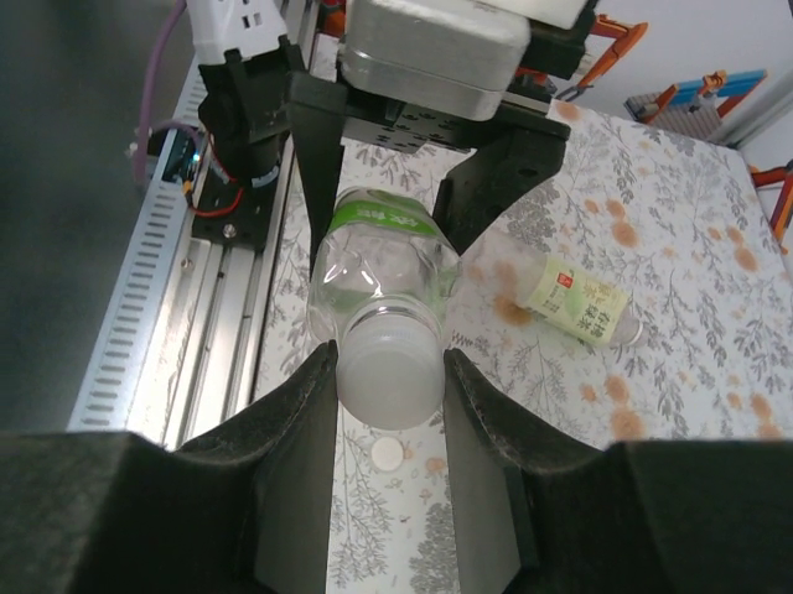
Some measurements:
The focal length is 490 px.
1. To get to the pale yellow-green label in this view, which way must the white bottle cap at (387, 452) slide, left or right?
Right.
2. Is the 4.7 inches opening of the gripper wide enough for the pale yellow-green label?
Yes.
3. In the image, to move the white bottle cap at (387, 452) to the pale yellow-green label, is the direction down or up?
Up.
